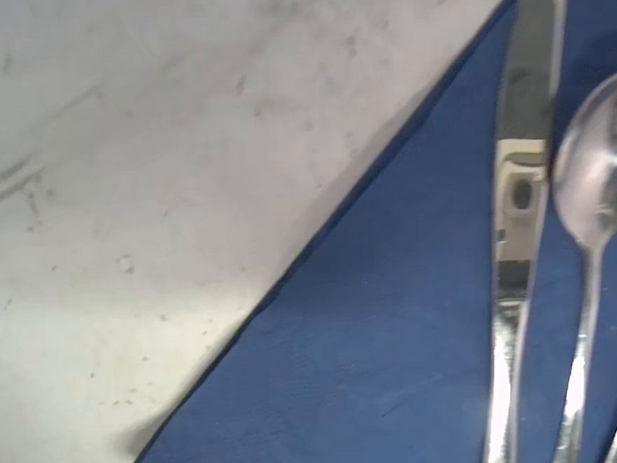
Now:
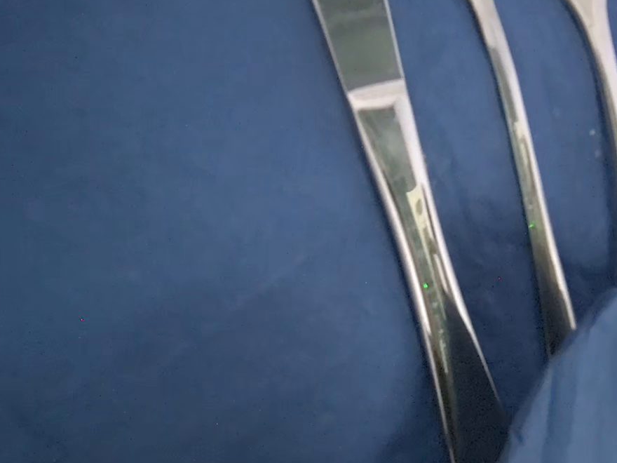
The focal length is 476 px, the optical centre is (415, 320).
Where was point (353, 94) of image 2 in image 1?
[497, 297]
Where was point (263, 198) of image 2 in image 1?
[430, 342]
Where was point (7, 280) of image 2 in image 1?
[300, 355]
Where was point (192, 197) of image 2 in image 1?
[395, 334]
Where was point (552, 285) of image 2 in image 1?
[571, 422]
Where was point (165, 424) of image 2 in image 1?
[344, 437]
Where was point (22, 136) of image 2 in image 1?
[329, 291]
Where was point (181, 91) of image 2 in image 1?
[409, 282]
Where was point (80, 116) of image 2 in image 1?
[358, 286]
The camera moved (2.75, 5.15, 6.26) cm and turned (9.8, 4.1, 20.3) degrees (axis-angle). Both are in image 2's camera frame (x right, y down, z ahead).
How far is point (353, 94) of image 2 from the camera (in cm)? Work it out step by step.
In image 1: (497, 297)
Lens distortion: small, but non-square pixels can throw off triangulation
Estimated depth ~ 8.8 cm
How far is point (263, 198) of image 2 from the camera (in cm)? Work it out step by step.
In image 1: (430, 342)
Lens distortion: small, but non-square pixels can throw off triangulation
Estimated depth ~ 8.4 cm
